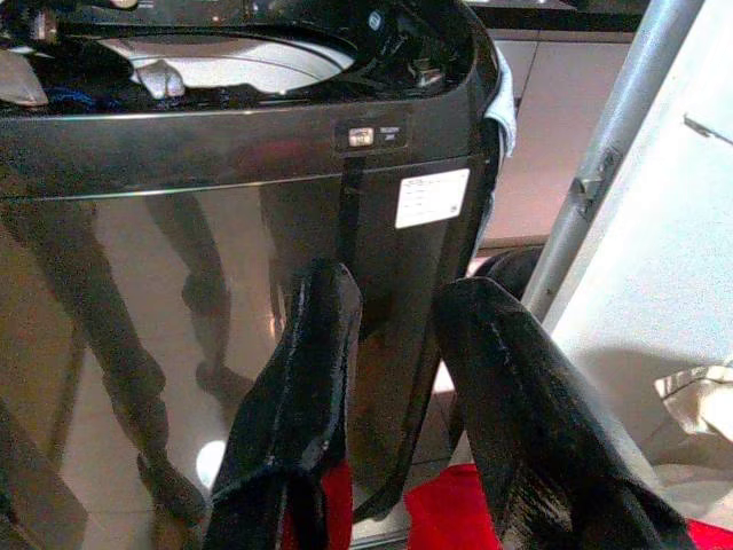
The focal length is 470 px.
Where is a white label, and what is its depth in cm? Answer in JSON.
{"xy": [432, 197], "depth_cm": 37.1}
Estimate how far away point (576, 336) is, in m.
0.391
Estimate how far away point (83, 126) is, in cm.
28.3
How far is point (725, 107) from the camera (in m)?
0.257
